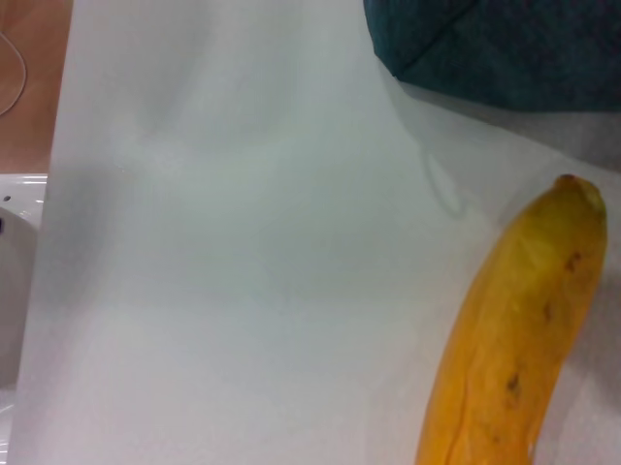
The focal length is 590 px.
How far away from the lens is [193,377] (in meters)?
0.198

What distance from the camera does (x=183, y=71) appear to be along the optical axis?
0.225 m

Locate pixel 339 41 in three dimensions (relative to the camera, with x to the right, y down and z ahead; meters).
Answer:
(0.008, -0.074, 0.225)

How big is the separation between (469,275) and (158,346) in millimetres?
109

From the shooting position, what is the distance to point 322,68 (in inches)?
8.75

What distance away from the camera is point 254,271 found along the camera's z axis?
0.673ft

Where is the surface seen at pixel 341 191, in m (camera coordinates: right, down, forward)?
(0.009, -0.016, 0.211)

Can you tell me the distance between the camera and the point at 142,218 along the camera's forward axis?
212 mm

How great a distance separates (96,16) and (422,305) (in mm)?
167

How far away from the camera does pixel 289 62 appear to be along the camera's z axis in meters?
0.224

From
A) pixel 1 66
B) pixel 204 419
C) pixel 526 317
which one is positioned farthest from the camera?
pixel 1 66

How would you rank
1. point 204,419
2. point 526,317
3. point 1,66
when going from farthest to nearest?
1. point 1,66
2. point 204,419
3. point 526,317

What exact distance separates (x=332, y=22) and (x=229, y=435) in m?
0.155

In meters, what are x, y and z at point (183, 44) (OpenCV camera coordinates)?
(-0.051, -0.073, 0.228)

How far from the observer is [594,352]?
0.196 m

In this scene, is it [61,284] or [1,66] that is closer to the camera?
[61,284]

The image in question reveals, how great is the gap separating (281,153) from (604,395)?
0.136 meters

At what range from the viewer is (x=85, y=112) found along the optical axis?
8.77 inches

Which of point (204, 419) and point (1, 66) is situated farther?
point (1, 66)

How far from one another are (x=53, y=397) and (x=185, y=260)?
0.063 meters

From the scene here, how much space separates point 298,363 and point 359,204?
0.195 feet

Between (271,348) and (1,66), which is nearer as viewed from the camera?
(271,348)

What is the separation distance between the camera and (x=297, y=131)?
21.7 centimetres
